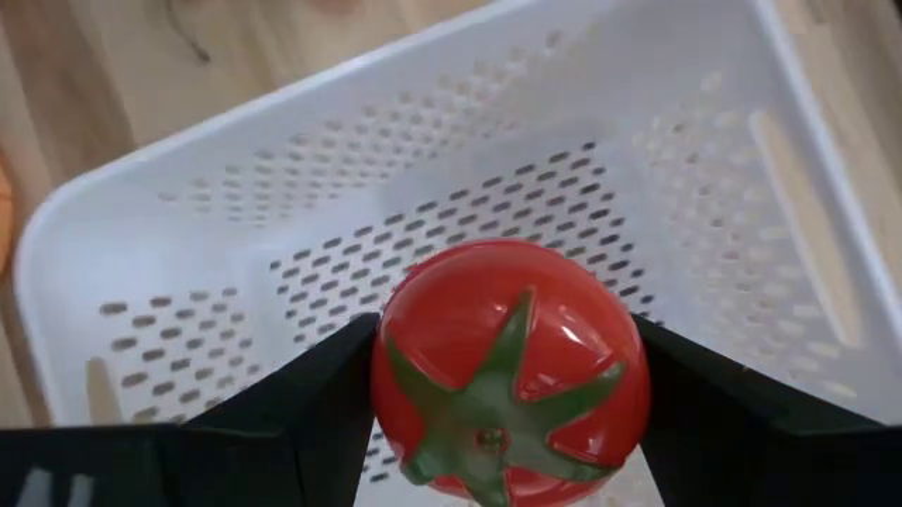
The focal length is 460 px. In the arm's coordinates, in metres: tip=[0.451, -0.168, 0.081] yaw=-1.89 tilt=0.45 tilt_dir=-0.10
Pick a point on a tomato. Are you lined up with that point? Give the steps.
Tomato: at (512, 396)
Where the gripper would land: (504, 332)
Offset right in the picture ≈ 0.002 m
Offset up in the picture ≈ -0.008 m
Picture right, in the arm's axes = (cos(yaw), sin(yaw)) = (cos(-1.89), sin(-1.89)) = (-0.314, -0.949)
Picture up, in the arm's axes = (-sin(yaw), cos(yaw)) = (0.949, -0.314)
Move = offset right × picture right + offset up × picture up = 0.002 × (-0.314, -0.949) + (-0.008) × (0.949, -0.314) = (-0.008, 0.001) m
Target = tip + move = (0.451, -0.168) + (-0.008, 0.001) = (0.443, -0.167) m
Length of the move = √((-0.008)² + 0.001²) = 0.008 m
Lined up (within 0.02 m)? 0.008 < 0.02, so yes
